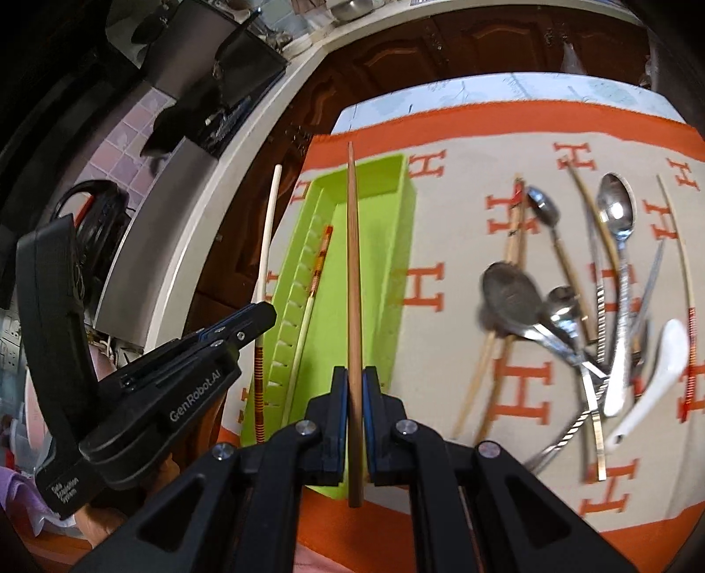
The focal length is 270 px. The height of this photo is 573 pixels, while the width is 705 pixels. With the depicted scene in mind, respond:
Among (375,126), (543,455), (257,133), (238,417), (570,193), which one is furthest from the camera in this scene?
(257,133)

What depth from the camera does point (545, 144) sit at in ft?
0.646

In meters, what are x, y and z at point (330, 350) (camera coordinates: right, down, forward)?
(-0.022, 0.043, 0.248)

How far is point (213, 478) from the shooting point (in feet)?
0.173

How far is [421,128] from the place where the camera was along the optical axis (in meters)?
0.297

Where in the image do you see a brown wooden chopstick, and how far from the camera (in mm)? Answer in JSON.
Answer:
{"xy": [352, 264], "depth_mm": 144}

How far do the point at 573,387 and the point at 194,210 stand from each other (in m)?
0.523

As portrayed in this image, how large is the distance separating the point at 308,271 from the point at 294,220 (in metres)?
0.108

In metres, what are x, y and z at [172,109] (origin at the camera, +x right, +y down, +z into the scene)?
(-0.442, -0.473, 0.411)

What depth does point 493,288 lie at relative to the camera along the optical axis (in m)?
0.160

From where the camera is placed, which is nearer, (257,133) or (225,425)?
(225,425)

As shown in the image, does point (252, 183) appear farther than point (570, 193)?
Yes

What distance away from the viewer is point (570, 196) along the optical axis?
0.564ft

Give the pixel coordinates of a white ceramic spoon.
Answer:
[669,354]

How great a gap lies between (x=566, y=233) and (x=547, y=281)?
50 millimetres

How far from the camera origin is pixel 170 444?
71 mm

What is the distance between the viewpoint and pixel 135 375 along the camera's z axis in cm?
11.2

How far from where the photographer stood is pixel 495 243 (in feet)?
0.661

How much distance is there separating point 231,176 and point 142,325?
0.276 meters
